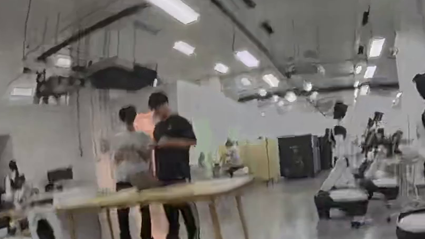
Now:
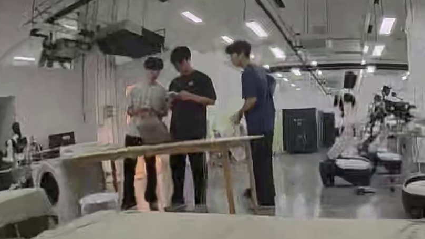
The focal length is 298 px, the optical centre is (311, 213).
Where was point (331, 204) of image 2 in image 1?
[327, 237]
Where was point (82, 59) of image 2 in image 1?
[77, 94]
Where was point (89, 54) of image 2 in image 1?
[83, 89]
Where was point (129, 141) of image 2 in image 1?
[119, 186]
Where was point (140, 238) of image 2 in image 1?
out of view
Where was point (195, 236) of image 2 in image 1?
out of view
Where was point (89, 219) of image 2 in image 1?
out of view
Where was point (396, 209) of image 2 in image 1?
out of view
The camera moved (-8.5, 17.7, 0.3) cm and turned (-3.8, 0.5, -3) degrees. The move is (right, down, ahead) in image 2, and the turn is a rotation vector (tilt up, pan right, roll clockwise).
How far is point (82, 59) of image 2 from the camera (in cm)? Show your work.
In image 1: (77, 94)
Lens distortion: too large to triangulate
Estimated depth ≈ 560.6 cm
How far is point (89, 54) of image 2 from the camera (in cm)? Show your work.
In image 1: (83, 89)
Lens distortion: too large to triangulate
Estimated depth ≈ 557.0 cm
